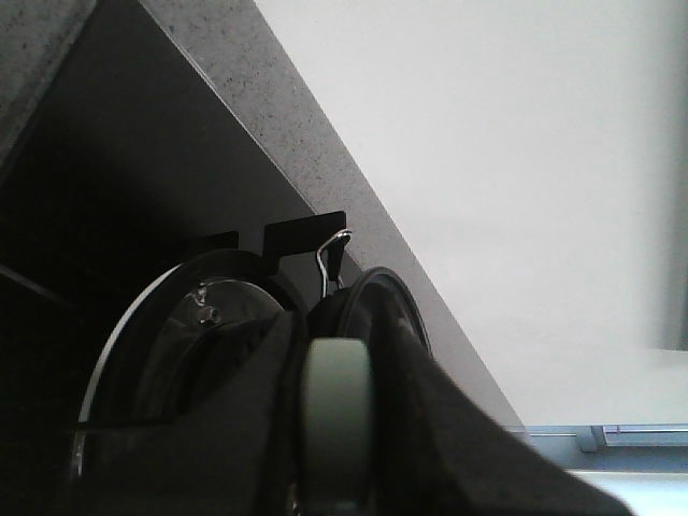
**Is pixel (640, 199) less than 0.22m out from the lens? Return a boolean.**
false

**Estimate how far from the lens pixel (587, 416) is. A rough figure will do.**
1.10m

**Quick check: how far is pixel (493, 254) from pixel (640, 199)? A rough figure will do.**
0.16m

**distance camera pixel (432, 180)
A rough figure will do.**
0.50m

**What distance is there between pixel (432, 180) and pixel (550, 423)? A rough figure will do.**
0.89m

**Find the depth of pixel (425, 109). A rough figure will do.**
0.42m

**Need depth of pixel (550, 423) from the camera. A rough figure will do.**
1.16m

